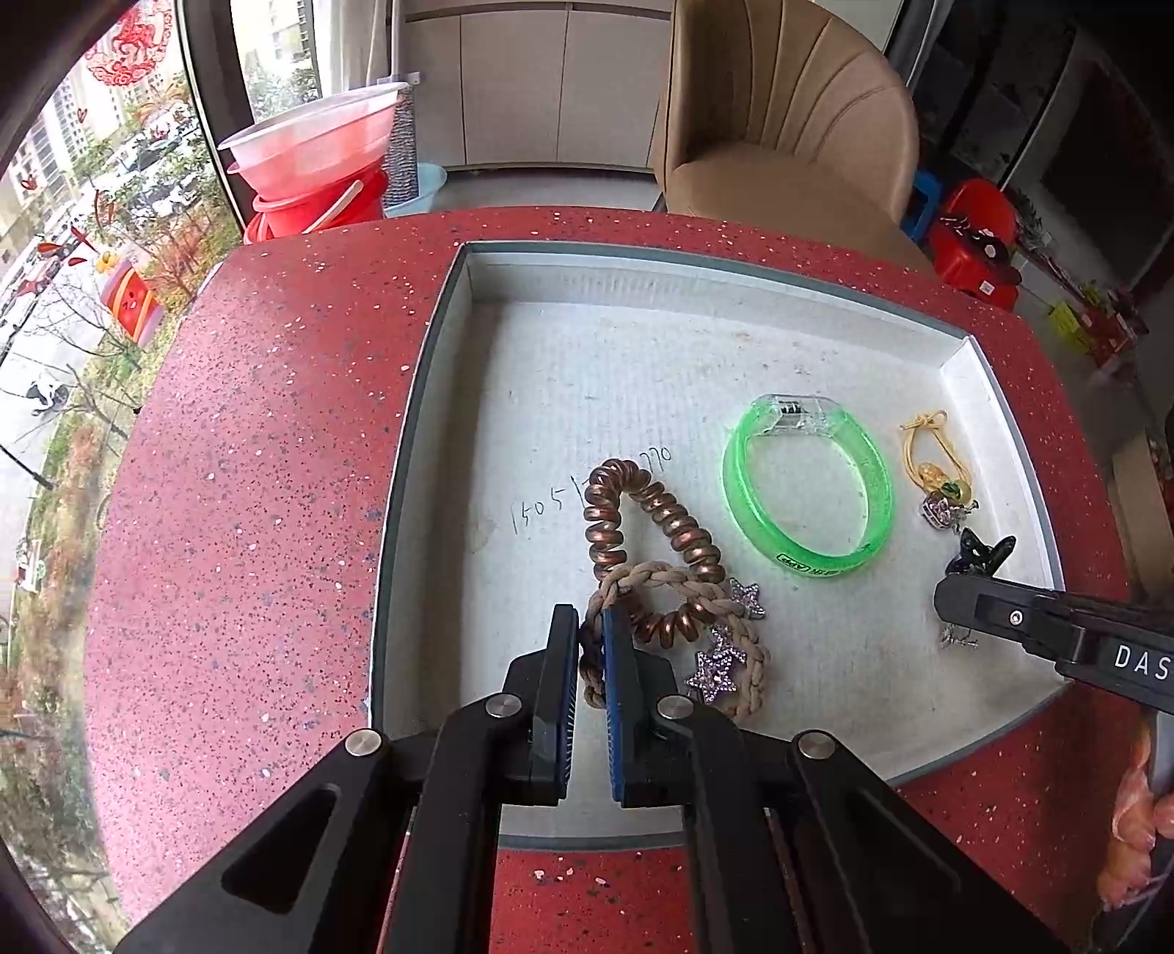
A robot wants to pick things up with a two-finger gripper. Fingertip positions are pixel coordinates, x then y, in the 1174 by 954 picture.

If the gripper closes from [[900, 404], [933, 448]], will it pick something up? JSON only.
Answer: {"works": true}

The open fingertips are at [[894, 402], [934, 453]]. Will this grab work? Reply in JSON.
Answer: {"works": true}

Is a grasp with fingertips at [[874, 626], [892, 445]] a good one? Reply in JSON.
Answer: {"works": false, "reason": "slips"}

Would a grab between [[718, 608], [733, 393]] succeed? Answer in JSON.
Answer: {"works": false, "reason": "slips"}

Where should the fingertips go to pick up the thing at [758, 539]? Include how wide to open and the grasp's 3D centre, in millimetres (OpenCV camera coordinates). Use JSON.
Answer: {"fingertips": [[733, 404], [872, 575]], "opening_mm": 90, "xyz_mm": [84, -6, 164]}

